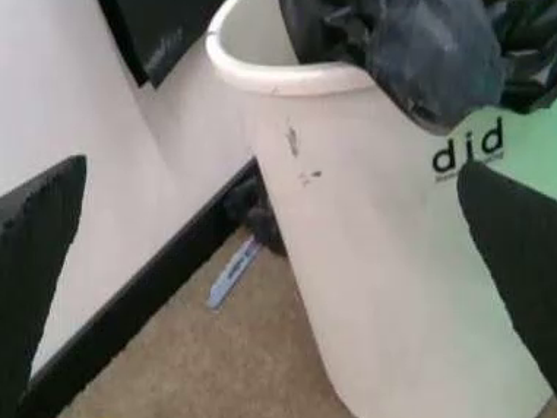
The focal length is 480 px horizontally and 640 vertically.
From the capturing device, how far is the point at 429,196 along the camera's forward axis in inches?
10.81

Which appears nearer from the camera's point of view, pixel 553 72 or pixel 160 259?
pixel 553 72

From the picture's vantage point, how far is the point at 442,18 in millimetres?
169

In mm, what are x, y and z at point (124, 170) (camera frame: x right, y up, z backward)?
(-180, 34, -541)

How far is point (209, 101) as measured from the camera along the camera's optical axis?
0.608m

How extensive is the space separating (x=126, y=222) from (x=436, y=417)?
0.364 m

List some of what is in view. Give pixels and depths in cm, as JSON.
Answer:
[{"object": "bin", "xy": [395, 272], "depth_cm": 30.6}]

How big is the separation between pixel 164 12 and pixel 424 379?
37.0 cm

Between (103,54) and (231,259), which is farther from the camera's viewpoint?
(231,259)

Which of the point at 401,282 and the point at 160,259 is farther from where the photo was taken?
the point at 160,259

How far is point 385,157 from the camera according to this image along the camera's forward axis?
26.5 centimetres

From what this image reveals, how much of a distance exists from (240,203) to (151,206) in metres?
0.130

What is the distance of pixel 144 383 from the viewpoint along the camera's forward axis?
52.7 cm

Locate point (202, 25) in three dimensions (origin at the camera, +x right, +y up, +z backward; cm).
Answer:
(-9.0, 16.3, -55.0)

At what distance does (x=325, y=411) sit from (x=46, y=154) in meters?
0.339

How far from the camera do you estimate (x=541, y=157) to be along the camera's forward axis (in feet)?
0.910

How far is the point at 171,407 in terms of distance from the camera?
49.6 cm

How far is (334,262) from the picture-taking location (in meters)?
0.323
